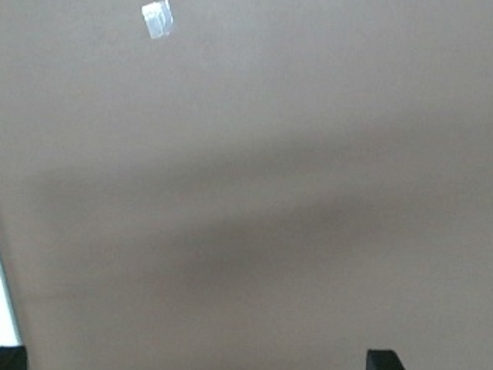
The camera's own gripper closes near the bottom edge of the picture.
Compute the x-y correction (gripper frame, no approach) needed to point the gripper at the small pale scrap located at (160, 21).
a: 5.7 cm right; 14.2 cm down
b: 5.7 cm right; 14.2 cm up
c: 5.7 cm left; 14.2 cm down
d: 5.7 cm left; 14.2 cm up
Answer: d
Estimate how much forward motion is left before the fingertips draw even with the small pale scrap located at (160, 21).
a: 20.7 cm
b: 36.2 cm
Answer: b
